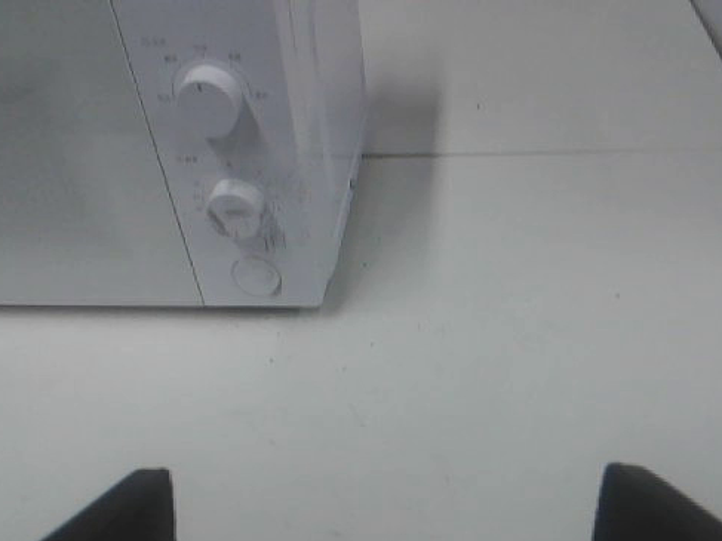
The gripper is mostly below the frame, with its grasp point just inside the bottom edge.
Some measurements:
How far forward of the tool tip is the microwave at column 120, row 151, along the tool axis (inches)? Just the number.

15

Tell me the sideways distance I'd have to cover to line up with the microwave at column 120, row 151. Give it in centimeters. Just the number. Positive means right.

-16

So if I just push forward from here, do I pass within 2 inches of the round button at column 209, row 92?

Nope.

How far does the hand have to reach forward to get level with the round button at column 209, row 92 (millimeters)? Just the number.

345

